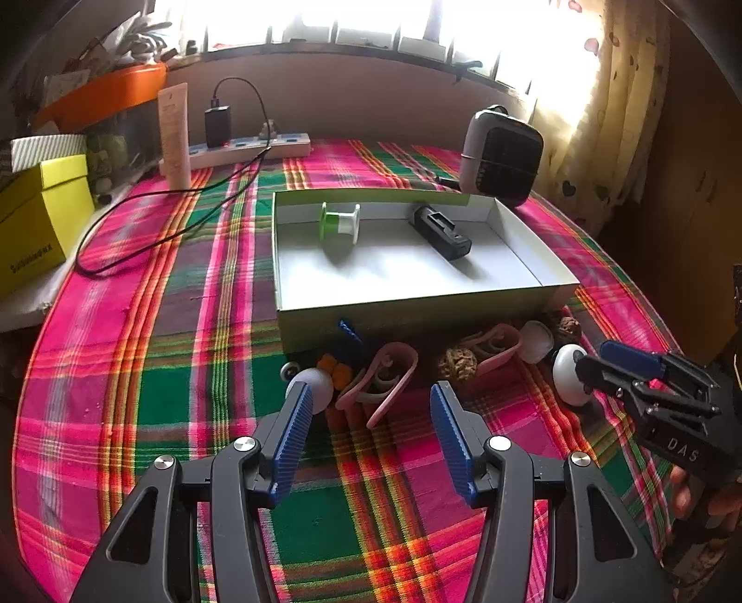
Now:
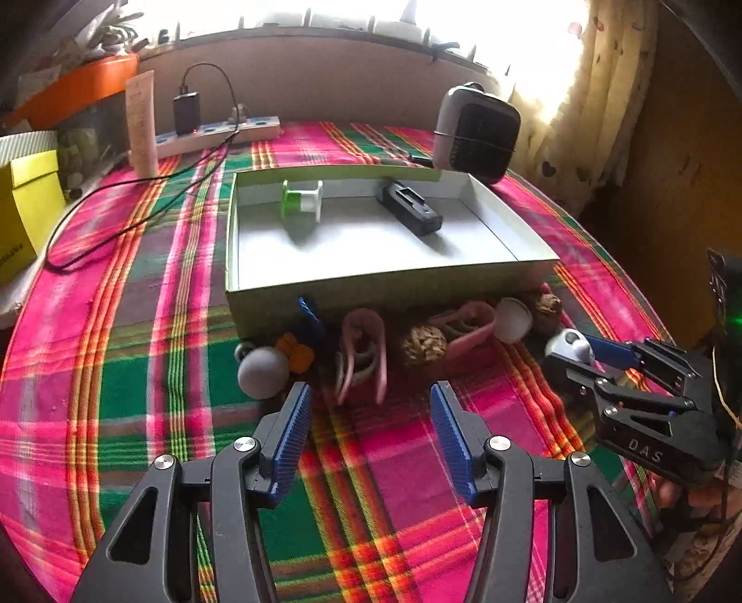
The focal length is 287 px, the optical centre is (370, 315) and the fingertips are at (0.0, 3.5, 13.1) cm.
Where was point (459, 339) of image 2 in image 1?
[488, 359]
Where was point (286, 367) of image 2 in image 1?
[330, 385]
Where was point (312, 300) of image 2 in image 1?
[351, 322]
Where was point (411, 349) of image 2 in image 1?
[446, 368]
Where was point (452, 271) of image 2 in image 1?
[482, 296]
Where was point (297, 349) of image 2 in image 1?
[337, 367]
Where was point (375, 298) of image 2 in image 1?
[411, 321]
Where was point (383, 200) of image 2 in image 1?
[415, 223]
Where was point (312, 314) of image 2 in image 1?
[354, 335]
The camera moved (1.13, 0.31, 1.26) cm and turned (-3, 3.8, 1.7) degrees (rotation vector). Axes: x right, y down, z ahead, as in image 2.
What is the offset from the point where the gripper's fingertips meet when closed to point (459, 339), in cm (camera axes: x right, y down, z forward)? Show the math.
Match in image 1: (488, 359)
Lens distortion: small
With the camera's turn undone = (488, 359) rotated by (3, -3.8, -1.7) degrees = (467, 340)
Shift in x = 467 - 459 = 8 px, too small to triangulate
Estimated depth: about 15.1 cm
Right of the camera = (x - centre x) * depth / focal length = (459 - 370) * 15.1 / 287 = 4.7 cm
Down from the camera = (y - centre y) * depth / focal length = (339 - 315) * 15.1 / 287 = 1.3 cm
Offset = (right, down, depth) - fingertips = (4.7, 1.3, 15.1) - (0.0, 3.5, 13.1) = (4.7, -2.2, 2.0) cm
If I closed now, would that point be between the fingertips? no
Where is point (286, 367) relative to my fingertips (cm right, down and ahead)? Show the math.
Match in image 1: (330, 385)
Lens distortion: too large to triangulate
Estimated depth: about 12.5 cm
Right of the camera: about -3.9 cm
Down from the camera: about 2.4 cm
Offset = (right, down, depth) - fingertips = (-3.9, 2.4, 12.5) - (0.0, 3.5, 13.1) = (-3.9, -1.1, -0.6) cm
If I closed now, would that point be between the fingertips? maybe
